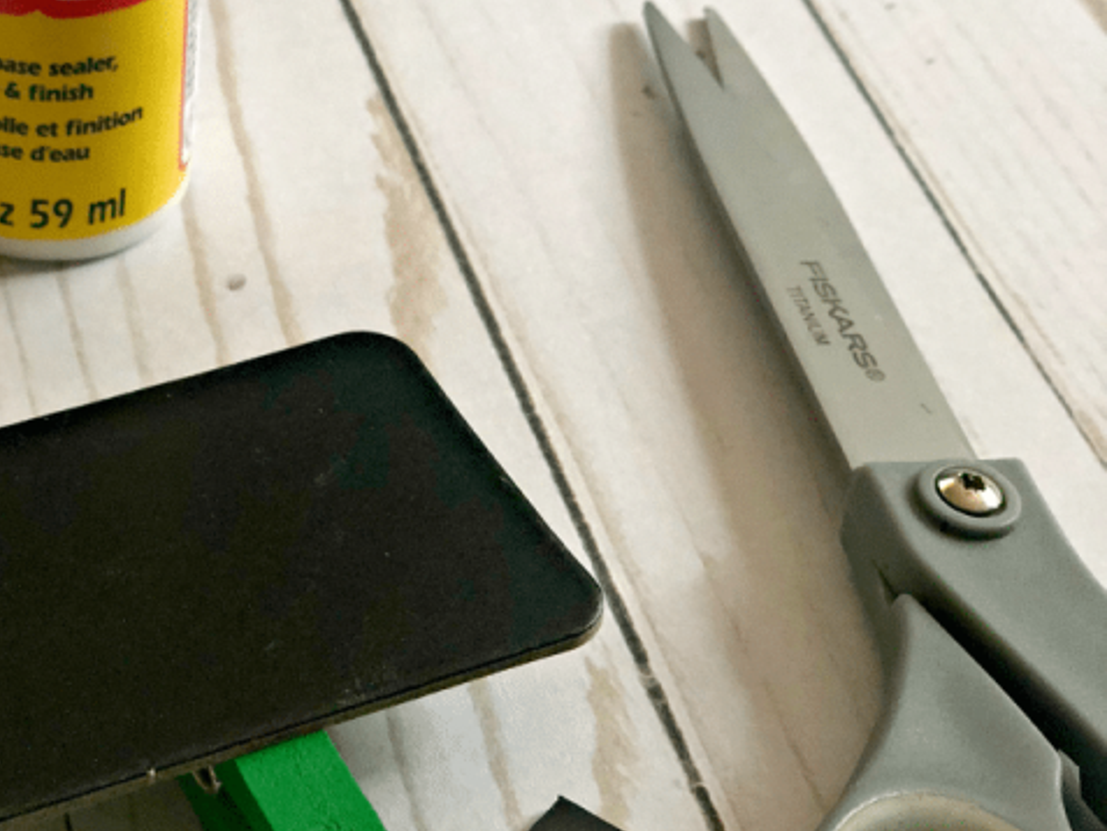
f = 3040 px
How far is the black chalkboard rectangle near (154, 583) to the scissor blade near (808, 258), in cm? Roughly is fine. Answer in a sentence.
Answer:
The real-world distance between the black chalkboard rectangle near (154, 583) and the scissor blade near (808, 258) is approximately 10 centimetres.
Which lies at the greater depth: the black chalkboard rectangle or the scissor blade near (808, 258)? Answer in a sentence.
Answer:
Of the black chalkboard rectangle and the scissor blade near (808, 258), the camera is farther from the scissor blade.
